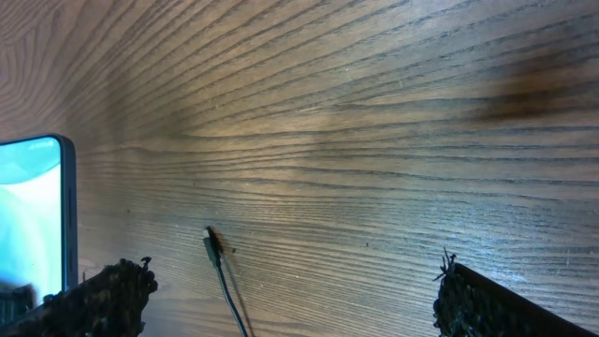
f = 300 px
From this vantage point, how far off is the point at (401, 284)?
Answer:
17.7 cm.
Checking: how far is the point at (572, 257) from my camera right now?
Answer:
12.7 cm.
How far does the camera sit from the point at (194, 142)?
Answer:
22.7 cm.
